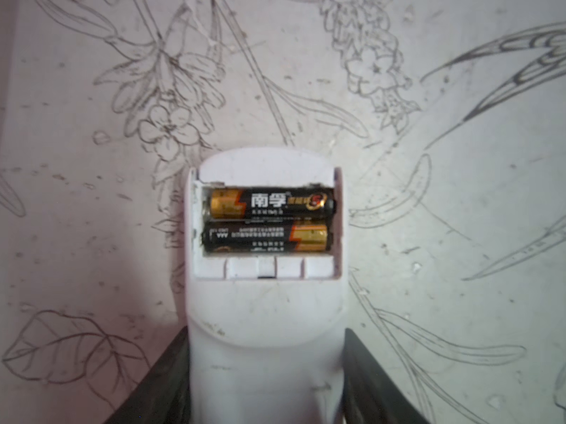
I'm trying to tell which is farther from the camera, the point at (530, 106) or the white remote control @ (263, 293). The point at (530, 106)
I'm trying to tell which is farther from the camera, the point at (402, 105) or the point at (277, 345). The point at (402, 105)
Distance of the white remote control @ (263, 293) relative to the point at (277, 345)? 1.6cm
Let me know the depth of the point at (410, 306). 10.4cm
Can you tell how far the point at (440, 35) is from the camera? 10.0cm
